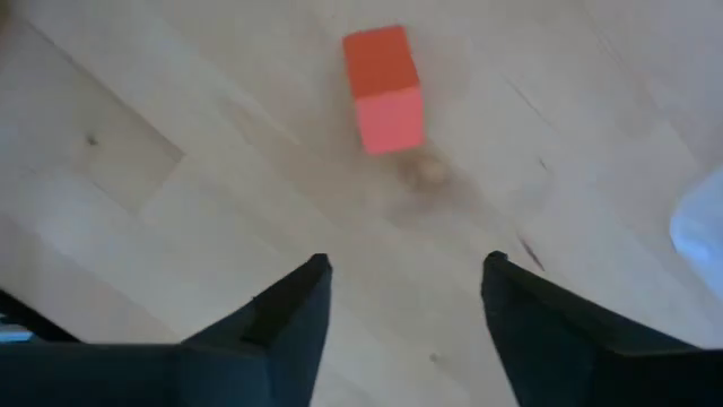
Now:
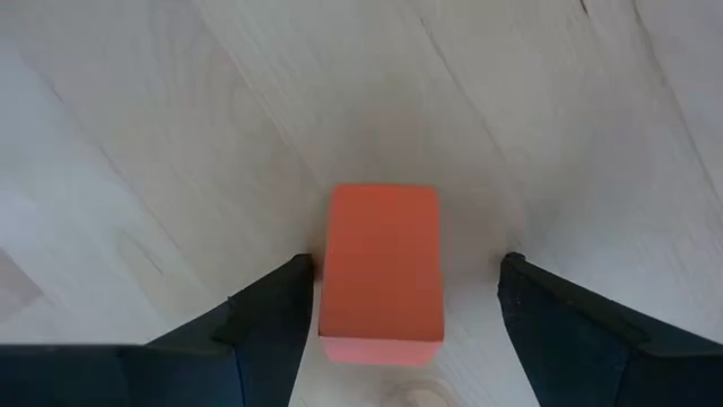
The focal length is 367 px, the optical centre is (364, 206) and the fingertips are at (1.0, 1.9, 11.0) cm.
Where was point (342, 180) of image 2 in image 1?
[350, 29]
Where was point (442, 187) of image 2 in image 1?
[407, 24]
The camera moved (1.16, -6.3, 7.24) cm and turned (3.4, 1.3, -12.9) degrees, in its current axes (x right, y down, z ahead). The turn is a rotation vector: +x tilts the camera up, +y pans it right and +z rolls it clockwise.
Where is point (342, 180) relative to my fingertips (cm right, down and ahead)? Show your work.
Match in image 1: (350, 29)
Lens distortion: small
Without the rotation = (350, 29) rotated by (-3.4, -1.3, 12.9) degrees = (379, 55)
Parallax in y = 55 - 180 = -125 px
Pixels from centre = 55 - 206 = -151 px
Depth = (focal length · move down - pixels from centre · move ahead) / parallax = (367 · (-6.3) - (-151) · 7.24) / (-125) = (-2312.1 - (-1093.24)) / (-125) = -1218.86 / (-125) = 9.8 cm
Right of the camera = (x - centre x) · depth / focal length = (342 - 364) · 9.8 / 367 = -0.6 cm
Down from the camera = (y - centre y) · depth / focal length = (180 - 206) · 9.8 / 367 = -0.7 cm
Offset = (right, down, depth) - fingertips = (-0.6, -0.7, 9.8) - (1.0, 1.9, 11.0) = (-1.6, -2.6, -1.2) cm
Between the fingers? no
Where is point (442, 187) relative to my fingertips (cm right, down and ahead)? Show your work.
Match in image 1: (407, 24)
Lens distortion: small
Without the rotation = (407, 24) rotated by (-3.4, -1.3, 12.9) degrees = (434, 63)
Parallax in y = 63 - 187 = -124 px
Pixels from centre = 63 - 206 = -143 px
Depth = (focal length · move down - pixels from centre · move ahead) / parallax = (367 · (-6.3) - (-143) · 7.24) / (-124) = (-2312.1 - (-1035.32)) / (-124) = -1276.78 / (-124) = 10.3 cm
Right of the camera = (x - centre x) · depth / focal length = (442 - 364) · 10.3 / 367 = 2.2 cm
Down from the camera = (y - centre y) · depth / focal length = (187 - 206) · 10.3 / 367 = -0.5 cm
Offset = (right, down, depth) - fingertips = (2.2, -0.5, 10.3) - (1.0, 1.9, 11.0) = (1.2, -2.4, -0.7) cm
Between the fingers? no
